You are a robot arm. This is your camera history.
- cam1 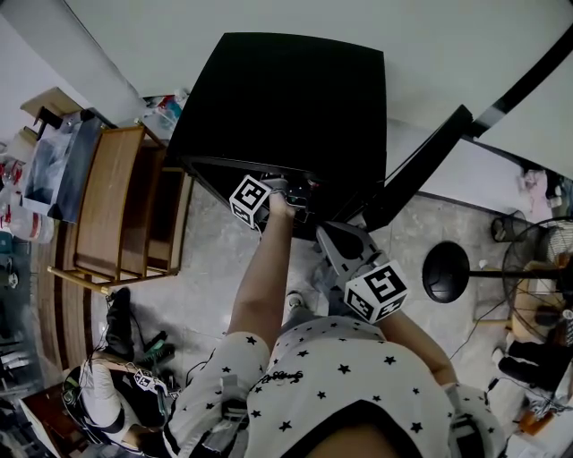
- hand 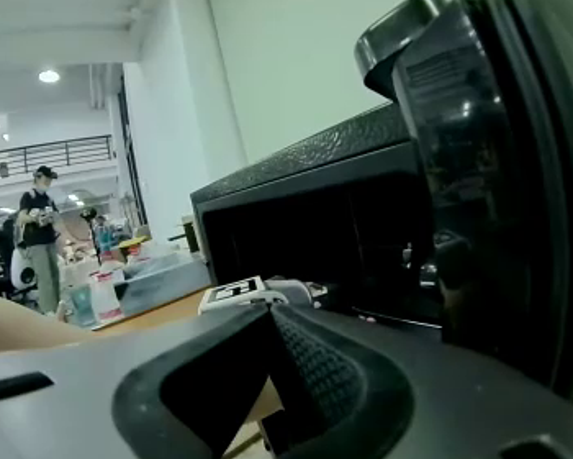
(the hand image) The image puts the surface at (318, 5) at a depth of 628mm.
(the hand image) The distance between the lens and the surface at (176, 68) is 1148mm.
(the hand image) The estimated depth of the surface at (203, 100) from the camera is 1091mm.
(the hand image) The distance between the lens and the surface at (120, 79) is 4064mm.
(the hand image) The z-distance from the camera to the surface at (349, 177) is 128mm.
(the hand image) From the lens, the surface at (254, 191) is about 214mm away.
